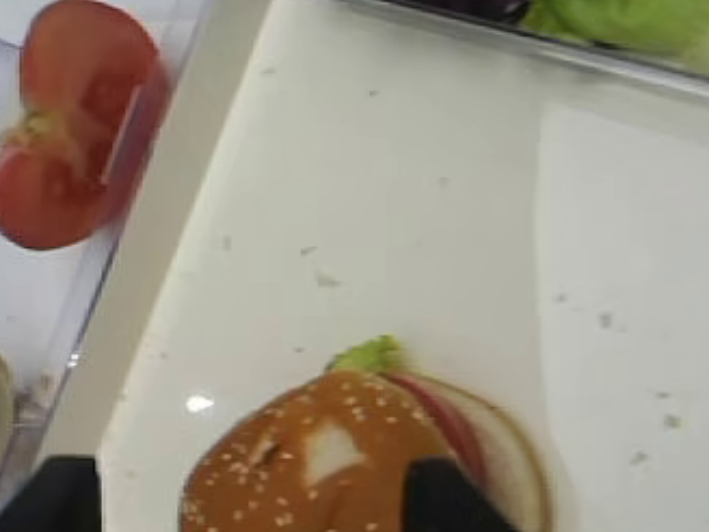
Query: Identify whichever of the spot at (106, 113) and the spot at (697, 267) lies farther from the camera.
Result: the spot at (106, 113)
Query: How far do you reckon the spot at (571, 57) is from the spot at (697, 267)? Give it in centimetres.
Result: 7.2 cm
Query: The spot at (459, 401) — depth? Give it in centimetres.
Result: 32.9 cm
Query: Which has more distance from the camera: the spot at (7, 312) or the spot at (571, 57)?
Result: the spot at (7, 312)
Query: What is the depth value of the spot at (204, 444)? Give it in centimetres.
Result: 38.7 cm
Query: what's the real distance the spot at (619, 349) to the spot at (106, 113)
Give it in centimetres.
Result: 20.2 cm
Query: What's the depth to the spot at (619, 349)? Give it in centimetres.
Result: 32.1 cm
